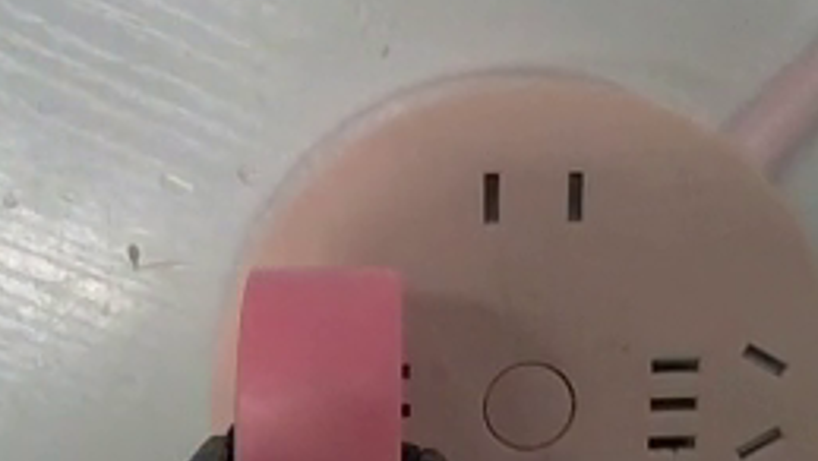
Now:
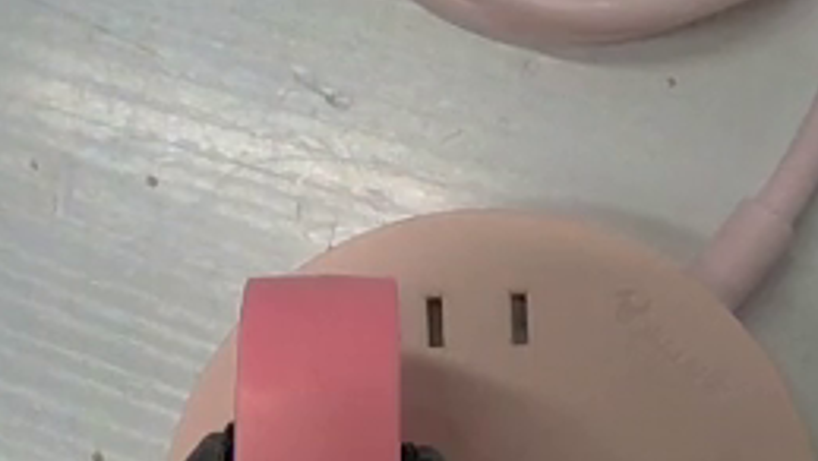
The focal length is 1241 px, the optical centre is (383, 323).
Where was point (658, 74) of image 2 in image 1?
out of view
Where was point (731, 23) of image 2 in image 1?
out of view
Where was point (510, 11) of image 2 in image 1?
out of view
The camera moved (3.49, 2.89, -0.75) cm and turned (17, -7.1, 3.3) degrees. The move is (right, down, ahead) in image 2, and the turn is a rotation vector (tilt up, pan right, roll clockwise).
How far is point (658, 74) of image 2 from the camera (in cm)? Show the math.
In image 1: out of view, so can't triangulate
Depth by eye ~ 21.3 cm
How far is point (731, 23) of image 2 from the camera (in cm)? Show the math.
In image 1: out of view, so can't triangulate
Depth by eye ~ 21.2 cm
